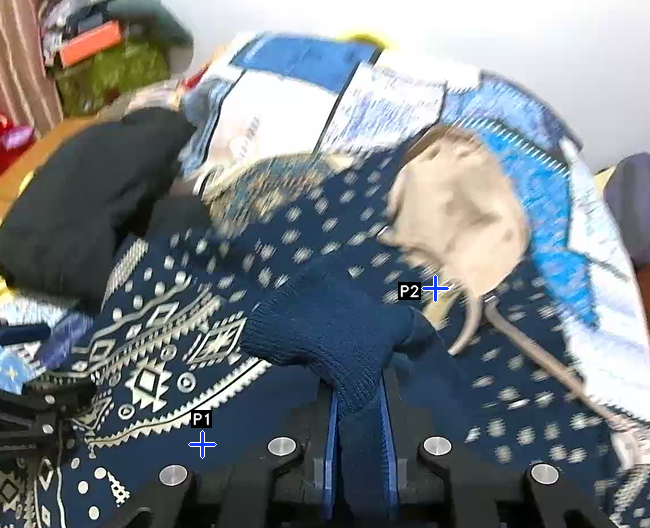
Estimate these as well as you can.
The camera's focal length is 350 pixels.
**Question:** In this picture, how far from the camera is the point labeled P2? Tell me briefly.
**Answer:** The depth is 23.8 centimeters.

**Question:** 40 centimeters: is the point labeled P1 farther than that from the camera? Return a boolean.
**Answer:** False

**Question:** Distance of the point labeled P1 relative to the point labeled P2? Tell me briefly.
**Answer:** Roughly 18.5 centimeters.

